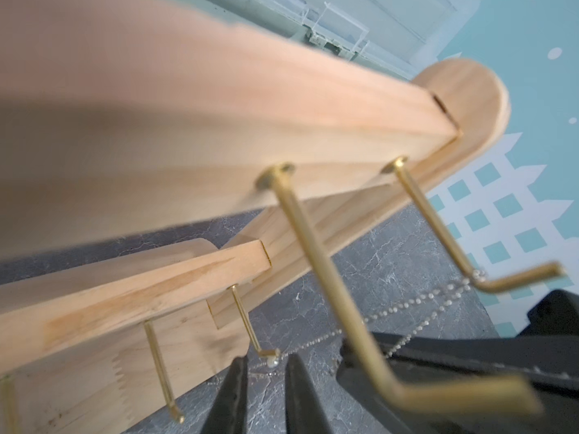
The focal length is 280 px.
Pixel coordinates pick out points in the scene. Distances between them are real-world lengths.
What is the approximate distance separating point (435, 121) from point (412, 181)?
0.015 metres

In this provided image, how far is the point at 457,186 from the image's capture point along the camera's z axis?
1.858 ft

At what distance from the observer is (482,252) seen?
540 mm

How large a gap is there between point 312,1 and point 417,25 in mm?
189

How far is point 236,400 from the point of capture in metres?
0.072

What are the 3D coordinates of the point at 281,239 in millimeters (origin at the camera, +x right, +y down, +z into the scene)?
(-5, 10, 132)

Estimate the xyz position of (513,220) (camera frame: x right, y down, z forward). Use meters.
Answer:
(0.378, 0.006, 0.506)

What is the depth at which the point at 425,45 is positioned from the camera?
417 mm

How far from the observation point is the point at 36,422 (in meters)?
0.116

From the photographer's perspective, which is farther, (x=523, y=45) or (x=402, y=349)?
(x=523, y=45)

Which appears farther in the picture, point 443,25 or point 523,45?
point 523,45

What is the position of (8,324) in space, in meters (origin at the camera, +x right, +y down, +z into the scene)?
(-0.080, 0.029, 0.071)

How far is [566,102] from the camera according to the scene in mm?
458

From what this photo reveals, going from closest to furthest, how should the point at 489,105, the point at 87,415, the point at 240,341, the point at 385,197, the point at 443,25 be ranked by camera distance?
the point at 489,105, the point at 385,197, the point at 87,415, the point at 240,341, the point at 443,25

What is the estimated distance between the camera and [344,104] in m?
0.045

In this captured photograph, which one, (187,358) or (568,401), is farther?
(187,358)

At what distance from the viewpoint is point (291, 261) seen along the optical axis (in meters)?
0.131

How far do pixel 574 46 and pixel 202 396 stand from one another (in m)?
0.652

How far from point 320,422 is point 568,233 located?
0.570 metres

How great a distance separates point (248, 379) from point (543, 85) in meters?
0.596

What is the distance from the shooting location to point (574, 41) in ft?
1.479

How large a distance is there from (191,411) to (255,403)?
0.045m

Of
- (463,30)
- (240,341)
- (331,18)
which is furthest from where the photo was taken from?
(463,30)
